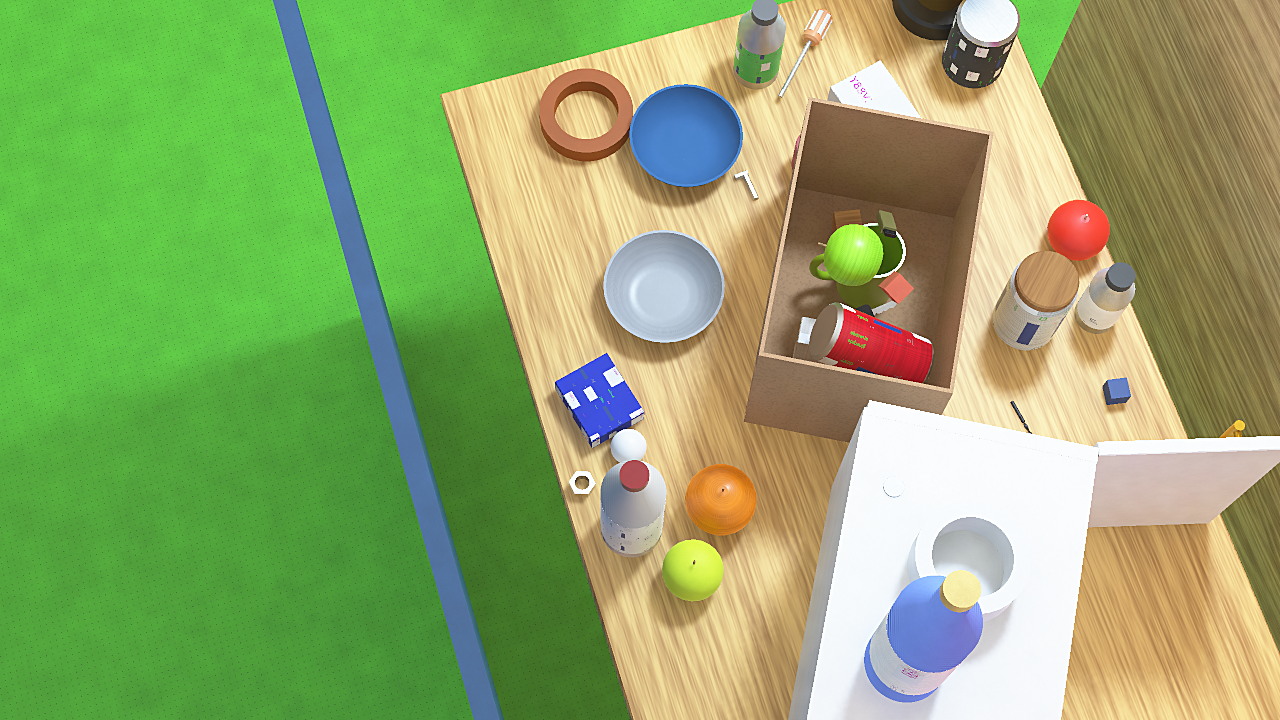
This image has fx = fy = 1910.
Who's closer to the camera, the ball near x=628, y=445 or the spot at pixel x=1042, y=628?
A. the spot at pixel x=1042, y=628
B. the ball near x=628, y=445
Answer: A
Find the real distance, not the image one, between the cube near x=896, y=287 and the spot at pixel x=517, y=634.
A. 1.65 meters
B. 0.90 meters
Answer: B
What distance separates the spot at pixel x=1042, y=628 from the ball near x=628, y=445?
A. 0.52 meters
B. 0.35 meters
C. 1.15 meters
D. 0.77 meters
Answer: A
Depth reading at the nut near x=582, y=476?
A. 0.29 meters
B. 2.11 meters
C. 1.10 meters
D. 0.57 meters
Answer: B
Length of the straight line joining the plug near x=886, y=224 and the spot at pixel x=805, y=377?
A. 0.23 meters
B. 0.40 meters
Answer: A
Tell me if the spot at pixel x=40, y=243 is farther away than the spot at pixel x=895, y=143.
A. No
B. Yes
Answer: B
